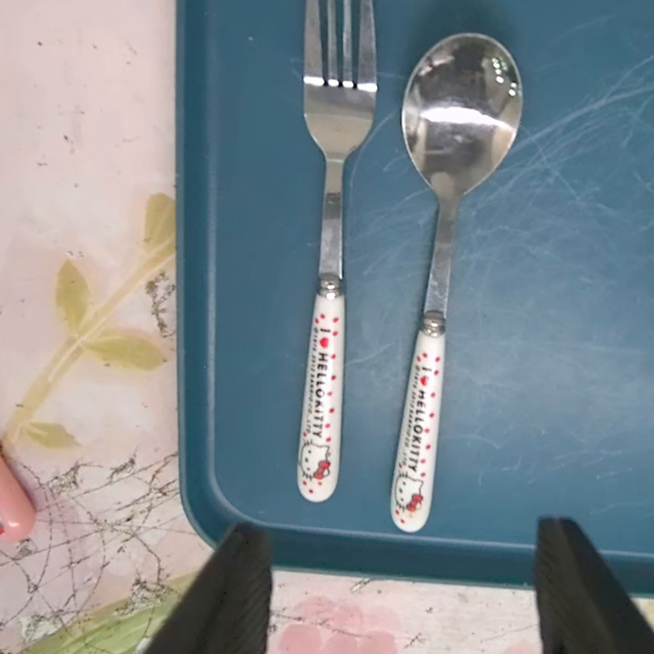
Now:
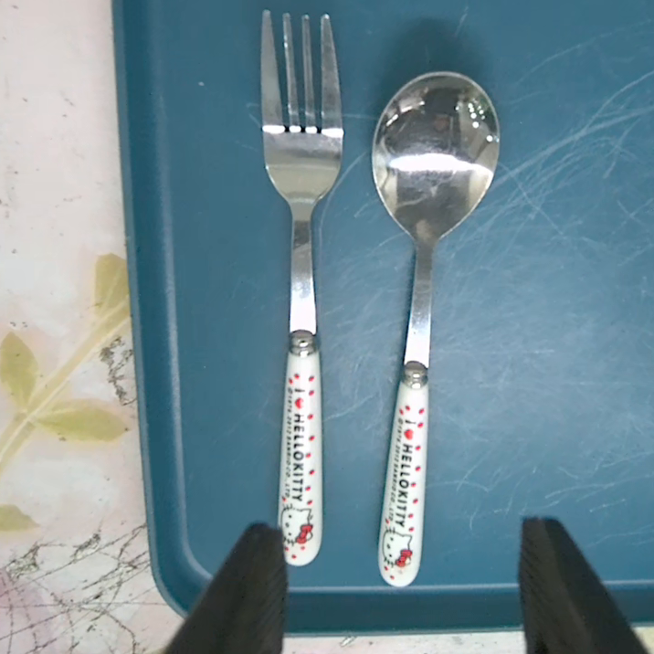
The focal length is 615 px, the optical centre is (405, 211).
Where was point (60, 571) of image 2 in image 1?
[97, 491]
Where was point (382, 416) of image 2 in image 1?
[400, 365]
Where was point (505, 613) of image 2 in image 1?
[511, 572]
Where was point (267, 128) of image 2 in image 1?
[307, 80]
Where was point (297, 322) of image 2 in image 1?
[325, 266]
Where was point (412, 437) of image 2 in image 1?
[427, 384]
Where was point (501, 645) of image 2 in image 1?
[505, 607]
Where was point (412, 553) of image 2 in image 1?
[422, 498]
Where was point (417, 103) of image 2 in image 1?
[447, 58]
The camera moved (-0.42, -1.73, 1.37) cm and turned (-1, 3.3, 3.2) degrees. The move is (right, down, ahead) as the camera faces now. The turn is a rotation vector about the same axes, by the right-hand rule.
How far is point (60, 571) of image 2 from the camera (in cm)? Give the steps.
Match in image 1: (97, 491)
Lens distortion: small, but non-square pixels can throw off triangulation
Depth ≈ 23.2 cm
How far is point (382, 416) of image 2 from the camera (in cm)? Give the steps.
Match in image 1: (400, 365)
Lens distortion: small, but non-square pixels can throw off triangulation
Depth ≈ 21.7 cm
